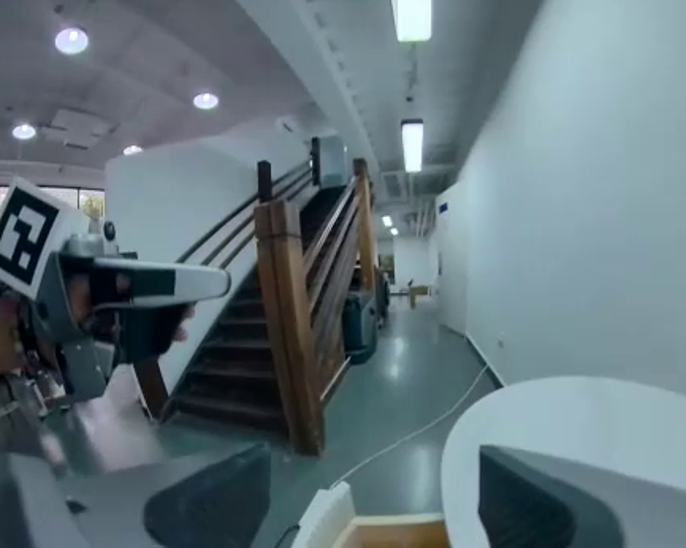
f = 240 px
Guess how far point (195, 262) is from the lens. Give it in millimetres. 2233 millimetres
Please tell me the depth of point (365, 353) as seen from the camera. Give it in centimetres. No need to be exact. 240 centimetres
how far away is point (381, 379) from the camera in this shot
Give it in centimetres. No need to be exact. 197 centimetres
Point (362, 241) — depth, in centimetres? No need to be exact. 306 centimetres
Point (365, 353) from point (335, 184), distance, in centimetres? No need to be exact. 396 centimetres
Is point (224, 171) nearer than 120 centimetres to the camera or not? no
